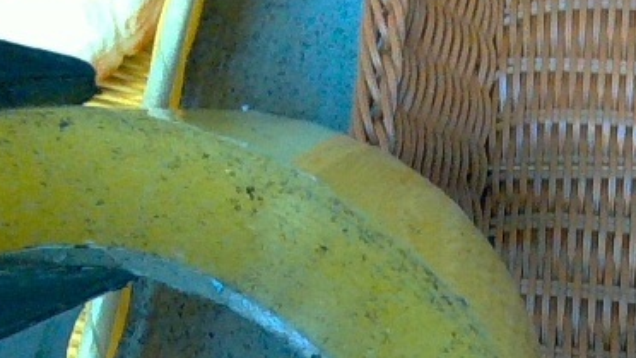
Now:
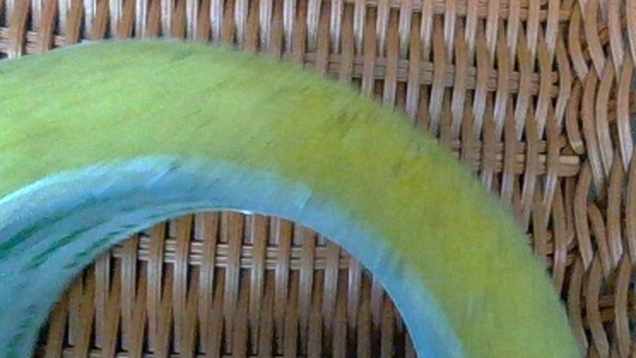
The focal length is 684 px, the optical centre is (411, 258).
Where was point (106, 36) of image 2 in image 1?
out of view
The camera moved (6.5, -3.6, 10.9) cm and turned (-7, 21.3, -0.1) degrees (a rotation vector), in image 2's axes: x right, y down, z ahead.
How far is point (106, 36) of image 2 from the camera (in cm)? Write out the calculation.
Match in image 1: out of view, so can't triangulate
Depth by eye ≈ 14.4 cm
